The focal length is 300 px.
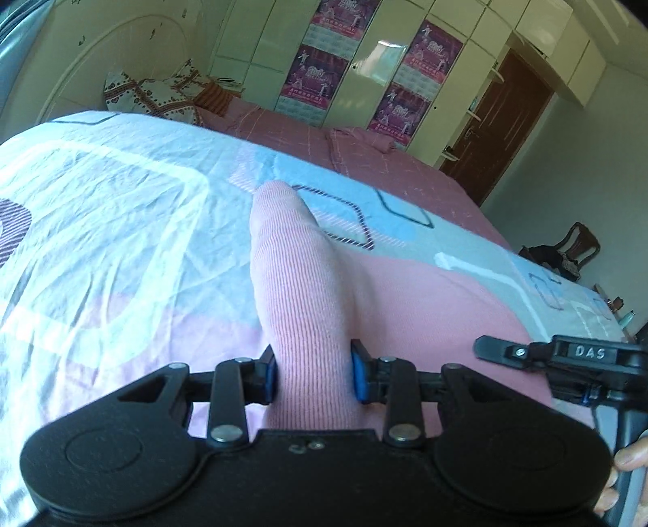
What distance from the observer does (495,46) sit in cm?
163.7

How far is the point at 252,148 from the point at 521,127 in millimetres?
3638

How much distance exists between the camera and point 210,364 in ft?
0.58

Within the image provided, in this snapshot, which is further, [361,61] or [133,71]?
[361,61]

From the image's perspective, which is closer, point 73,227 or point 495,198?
point 73,227

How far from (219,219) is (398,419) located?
25.9 centimetres

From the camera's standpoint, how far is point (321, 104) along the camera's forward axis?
6.810 feet

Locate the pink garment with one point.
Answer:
(299, 283)

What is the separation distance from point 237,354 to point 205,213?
0.15 m

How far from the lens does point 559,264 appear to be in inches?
75.26

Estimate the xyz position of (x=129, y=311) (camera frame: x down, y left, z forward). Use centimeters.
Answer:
(2.4, 12.4, 17.1)

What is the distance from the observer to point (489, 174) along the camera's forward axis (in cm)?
305.7

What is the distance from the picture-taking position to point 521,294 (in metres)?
0.48

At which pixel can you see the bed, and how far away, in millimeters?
[101,211], 213 millimeters

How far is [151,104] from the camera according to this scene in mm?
740

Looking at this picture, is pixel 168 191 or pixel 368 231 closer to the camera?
pixel 168 191

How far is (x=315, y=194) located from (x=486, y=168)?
136.98 inches

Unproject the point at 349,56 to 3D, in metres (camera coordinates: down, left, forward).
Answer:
(-1.633, -0.247, 1.809)

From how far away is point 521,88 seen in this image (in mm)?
2254
